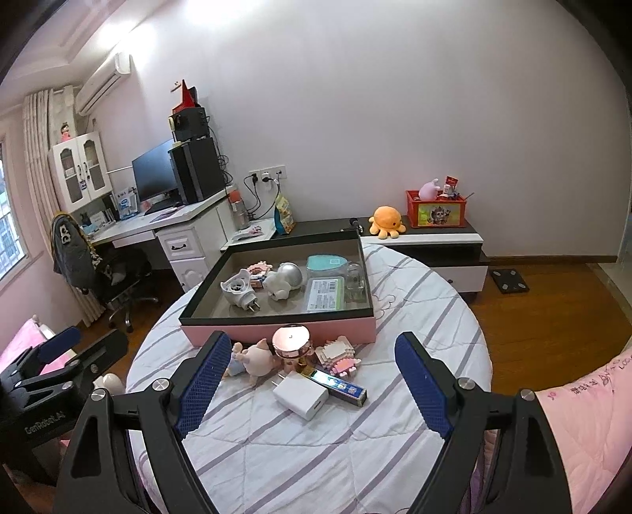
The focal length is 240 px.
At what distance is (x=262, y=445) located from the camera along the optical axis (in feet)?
0.666

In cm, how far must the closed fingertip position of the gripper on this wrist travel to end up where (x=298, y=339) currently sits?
14.9

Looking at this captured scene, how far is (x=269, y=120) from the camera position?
1263 millimetres

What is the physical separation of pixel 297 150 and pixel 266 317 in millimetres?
1307

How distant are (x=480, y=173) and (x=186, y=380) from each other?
1.680 metres

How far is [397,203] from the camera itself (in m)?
1.404

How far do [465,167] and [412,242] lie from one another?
0.665 metres

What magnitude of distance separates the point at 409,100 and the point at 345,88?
0.372 metres

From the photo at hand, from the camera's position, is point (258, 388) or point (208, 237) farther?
point (208, 237)

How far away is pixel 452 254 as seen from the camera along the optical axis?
3.737ft

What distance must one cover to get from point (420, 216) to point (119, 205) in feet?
8.372

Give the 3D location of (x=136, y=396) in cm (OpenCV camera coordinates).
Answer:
(-6.2, 4.4, 6.1)

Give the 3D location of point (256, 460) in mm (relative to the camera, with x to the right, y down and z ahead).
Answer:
(-56, 192, 187)

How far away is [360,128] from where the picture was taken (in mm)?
1208

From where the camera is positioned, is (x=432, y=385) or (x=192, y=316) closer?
(x=432, y=385)

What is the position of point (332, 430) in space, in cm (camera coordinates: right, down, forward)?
(2.1, 16.3, 21.1)

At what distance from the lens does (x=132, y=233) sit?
1.237 m

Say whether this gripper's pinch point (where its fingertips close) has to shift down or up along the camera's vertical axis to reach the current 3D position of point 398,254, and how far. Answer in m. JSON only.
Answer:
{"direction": "up", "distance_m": 0.071}

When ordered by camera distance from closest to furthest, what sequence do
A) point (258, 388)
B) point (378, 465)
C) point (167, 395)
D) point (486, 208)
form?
point (167, 395) → point (378, 465) → point (258, 388) → point (486, 208)

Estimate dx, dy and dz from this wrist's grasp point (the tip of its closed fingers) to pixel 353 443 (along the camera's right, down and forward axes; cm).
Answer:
(4.0, 13.3, 6.4)

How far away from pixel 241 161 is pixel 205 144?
277 mm

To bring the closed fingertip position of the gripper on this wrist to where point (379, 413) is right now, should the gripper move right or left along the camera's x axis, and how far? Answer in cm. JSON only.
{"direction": "right", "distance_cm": 7.0}

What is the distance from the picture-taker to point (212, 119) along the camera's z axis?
1289 millimetres

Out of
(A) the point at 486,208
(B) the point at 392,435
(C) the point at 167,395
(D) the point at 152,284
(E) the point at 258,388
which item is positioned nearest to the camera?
(C) the point at 167,395

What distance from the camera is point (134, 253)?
1609 mm

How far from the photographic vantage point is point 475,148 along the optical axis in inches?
43.08

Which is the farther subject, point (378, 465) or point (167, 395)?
point (378, 465)
